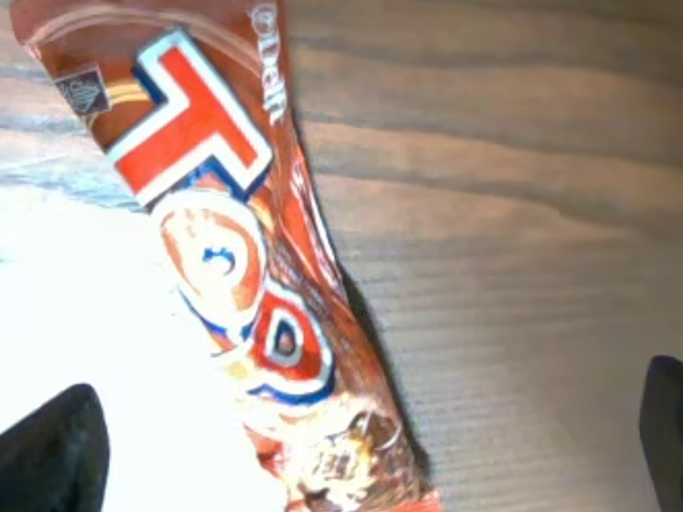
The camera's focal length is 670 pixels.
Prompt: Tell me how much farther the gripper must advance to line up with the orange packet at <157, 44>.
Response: 4.5cm

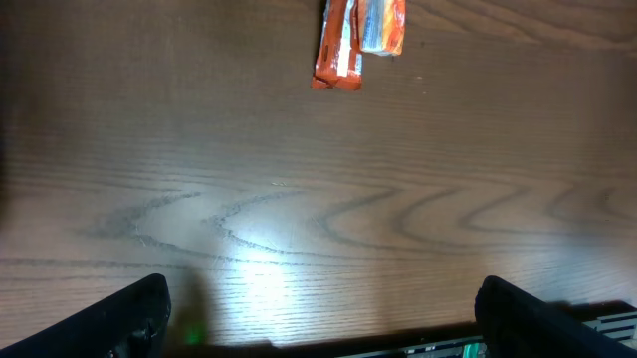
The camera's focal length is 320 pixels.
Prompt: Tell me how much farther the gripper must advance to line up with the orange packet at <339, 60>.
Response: 25.5cm

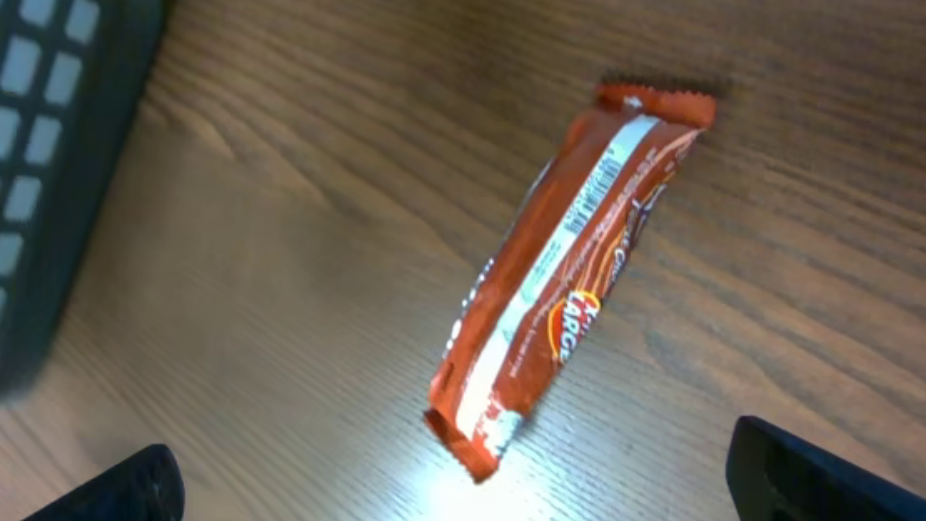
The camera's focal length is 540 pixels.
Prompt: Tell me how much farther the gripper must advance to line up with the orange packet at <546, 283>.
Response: 12.6cm

